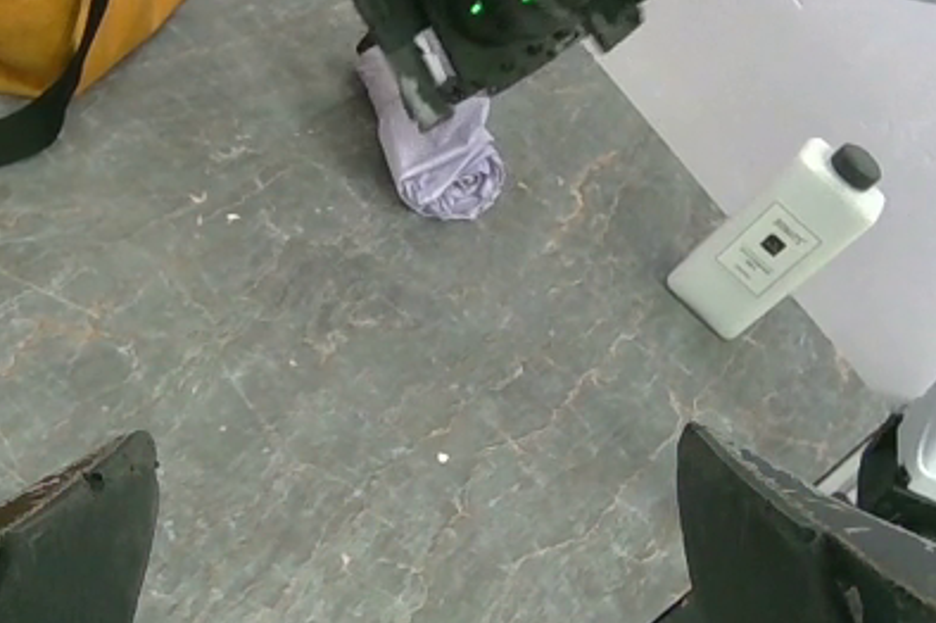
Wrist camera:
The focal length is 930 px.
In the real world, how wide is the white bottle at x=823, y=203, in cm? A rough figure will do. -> Approximately 7 cm.
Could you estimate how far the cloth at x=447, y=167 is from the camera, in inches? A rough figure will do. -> Maybe 26 in.
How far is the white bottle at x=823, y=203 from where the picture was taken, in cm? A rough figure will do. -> 67 cm.
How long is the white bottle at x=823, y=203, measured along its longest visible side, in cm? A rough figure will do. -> I'd guess 18 cm.
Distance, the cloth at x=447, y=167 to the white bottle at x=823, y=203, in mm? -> Around 273 mm.
